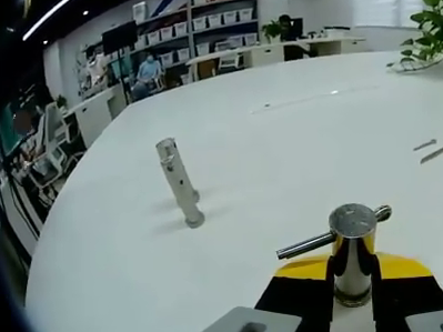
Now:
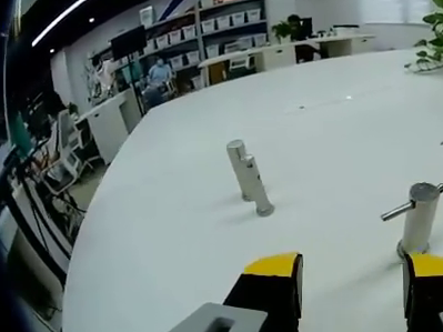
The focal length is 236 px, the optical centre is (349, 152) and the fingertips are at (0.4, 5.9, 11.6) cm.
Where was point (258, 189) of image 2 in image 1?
[184, 196]
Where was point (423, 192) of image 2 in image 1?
[350, 221]
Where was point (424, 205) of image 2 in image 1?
[349, 241]
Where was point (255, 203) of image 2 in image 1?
[183, 213]
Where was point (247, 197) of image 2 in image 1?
[179, 203]
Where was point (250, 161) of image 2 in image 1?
[170, 164]
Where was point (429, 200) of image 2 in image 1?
[357, 233]
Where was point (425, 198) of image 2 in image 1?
[352, 230]
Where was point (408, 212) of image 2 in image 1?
[329, 244]
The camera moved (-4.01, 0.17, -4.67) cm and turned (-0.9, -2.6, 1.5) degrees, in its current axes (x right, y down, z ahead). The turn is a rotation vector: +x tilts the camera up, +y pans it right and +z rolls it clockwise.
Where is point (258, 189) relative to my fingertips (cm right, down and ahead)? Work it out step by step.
Match in image 1: (184, 196)
Lens distortion: too large to triangulate
Depth ≈ 20.5 cm
Right of the camera ≈ -8.4 cm
Down from the camera ≈ 3.5 cm
From the fingertips = (right, down, depth) - fingertips = (-8.4, 3.5, 20.5) - (0.4, 5.9, 11.6) = (-8.8, -2.4, 8.9) cm
Would closing now pinch that exact spot? no
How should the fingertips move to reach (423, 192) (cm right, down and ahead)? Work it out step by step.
Match in image 1: (350, 221)
Lens distortion: small
Without the rotation = (350, 221) rotated by (0.9, 2.6, -1.5) degrees = (362, 217)
Disparity in x = 362 - 423 = -61 px
Pixels from centre = 362 - 349 = 13 px
Depth = (focal length · move right - pixels from centre · move ahead) / disparity = (236 · (-4.01) - 13 · (-4.67)) / (-61) = (-946.36 - (-60.71)) / (-61) = -885.65 / (-61) = 14.5 cm
Right of the camera ≈ 4.8 cm
Down from the camera ≈ 2.6 cm
From the fingertips = (right, down, depth) - fingertips = (4.8, 2.6, 14.5) - (0.4, 5.9, 11.6) = (4.4, -3.3, 2.9) cm
Would closing now pinch that exact spot? no
